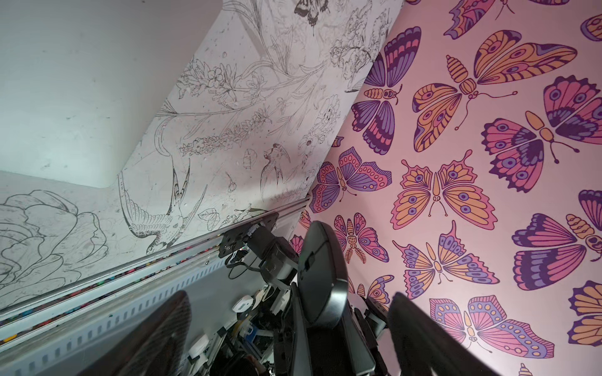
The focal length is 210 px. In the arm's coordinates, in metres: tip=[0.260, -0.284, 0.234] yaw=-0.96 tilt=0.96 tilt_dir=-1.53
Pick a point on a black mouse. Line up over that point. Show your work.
Black mouse: pixel (320, 276)
Going straight down, the gripper lands at: (92, 108)
Error right in the picture ≈ 0.032 m
Error up in the picture ≈ -0.053 m
Picture right, in the arm's axes = (cos(yaw), sin(yaw)) = (cos(-0.96), sin(-0.96)) = (0.574, -0.819)
Picture up, in the arm's axes = (-sin(yaw), cos(yaw)) = (0.819, 0.574)
Move = error right × picture right + error up × picture up = 0.032 × (0.574, -0.819) + (-0.053) × (0.819, 0.574) = (-0.025, -0.057) m
New position = tip + move = (0.260, -0.284) + (-0.025, -0.057) = (0.235, -0.341) m
Length of the move = √((-0.025)² + (-0.057)²) = 0.062 m
Already lined up (within 0.02 m)? 0.062 ≥ 0.02, so no
